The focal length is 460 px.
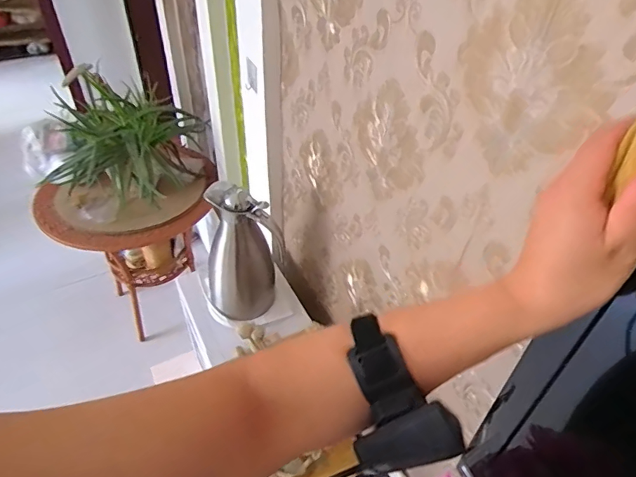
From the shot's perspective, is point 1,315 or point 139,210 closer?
point 139,210

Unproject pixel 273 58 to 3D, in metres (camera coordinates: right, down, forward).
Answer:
(-0.083, -0.334, 0.853)

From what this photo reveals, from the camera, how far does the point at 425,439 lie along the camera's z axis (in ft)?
0.991

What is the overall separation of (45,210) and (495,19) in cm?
130.9

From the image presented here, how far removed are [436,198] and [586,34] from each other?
0.815ft

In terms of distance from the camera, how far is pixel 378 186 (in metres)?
0.682

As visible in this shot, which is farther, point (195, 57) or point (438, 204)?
point (195, 57)

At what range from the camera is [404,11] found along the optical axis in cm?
51.8

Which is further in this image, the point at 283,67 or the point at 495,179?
the point at 283,67

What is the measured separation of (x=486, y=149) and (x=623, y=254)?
0.756 feet

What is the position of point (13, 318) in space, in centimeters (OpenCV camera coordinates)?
(-114.2, 29.9, 172.6)

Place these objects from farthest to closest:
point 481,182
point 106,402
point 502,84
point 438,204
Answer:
point 438,204 → point 481,182 → point 502,84 → point 106,402

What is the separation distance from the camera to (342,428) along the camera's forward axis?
331mm

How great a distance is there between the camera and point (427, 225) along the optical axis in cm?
59.8

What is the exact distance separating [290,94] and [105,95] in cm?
58.5

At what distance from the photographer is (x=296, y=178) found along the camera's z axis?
975mm

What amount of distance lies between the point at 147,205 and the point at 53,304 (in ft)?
2.489

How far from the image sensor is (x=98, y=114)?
1225 mm

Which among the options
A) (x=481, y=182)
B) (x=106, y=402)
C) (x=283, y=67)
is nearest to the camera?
(x=106, y=402)

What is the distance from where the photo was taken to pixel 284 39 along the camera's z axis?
2.643 ft

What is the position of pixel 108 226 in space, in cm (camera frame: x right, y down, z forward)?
(-58.7, -3.2, 128.8)

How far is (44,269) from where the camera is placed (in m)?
1.757

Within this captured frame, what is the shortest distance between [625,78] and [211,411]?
1.238 feet
